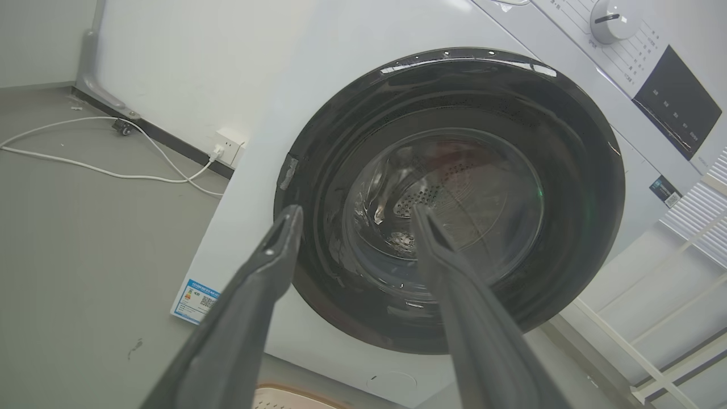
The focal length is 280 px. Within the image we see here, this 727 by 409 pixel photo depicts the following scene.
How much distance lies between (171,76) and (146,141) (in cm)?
25.5

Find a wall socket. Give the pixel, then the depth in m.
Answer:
(228, 146), 1.035 m

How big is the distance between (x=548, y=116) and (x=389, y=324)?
414 mm

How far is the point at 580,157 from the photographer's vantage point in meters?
0.366

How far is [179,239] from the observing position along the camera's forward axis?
743mm

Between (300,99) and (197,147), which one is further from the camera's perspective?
(197,147)

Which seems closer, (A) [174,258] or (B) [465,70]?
(B) [465,70]

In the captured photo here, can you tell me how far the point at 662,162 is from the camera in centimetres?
44.1

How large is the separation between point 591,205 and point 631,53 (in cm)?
23.2

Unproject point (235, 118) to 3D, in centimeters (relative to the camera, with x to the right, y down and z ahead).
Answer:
(-45.4, -28.0, 98.7)

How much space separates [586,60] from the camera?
0.376 meters

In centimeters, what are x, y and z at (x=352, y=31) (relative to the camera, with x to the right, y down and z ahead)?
(-1.1, -20.0, 33.3)

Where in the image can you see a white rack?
(670,318)

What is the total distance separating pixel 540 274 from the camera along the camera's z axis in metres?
0.444

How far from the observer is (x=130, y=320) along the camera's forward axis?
0.529 metres

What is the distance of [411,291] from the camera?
51.2cm

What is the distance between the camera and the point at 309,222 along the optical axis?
1.365 ft

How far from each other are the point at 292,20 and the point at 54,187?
0.784m

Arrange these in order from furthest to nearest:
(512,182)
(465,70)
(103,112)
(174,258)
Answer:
(103,112) > (174,258) > (512,182) > (465,70)
